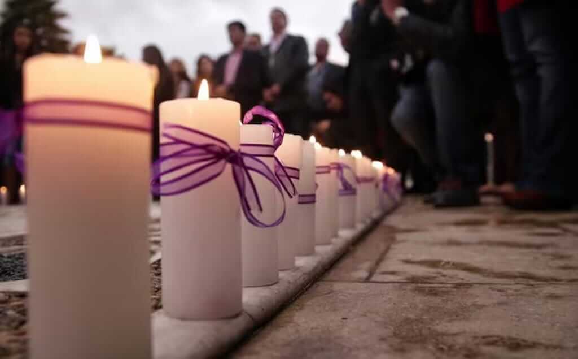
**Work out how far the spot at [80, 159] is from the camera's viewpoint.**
Approx. 188.3 cm.

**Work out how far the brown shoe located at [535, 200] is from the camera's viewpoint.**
Approx. 367.6 cm.

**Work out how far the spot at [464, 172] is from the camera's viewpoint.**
Approx. 412.5 cm.

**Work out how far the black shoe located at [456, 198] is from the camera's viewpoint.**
Approx. 411.9 cm.

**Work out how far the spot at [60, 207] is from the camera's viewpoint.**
Approx. 188.4 cm.

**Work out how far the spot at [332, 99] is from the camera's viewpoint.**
Approx. 601.9 cm.

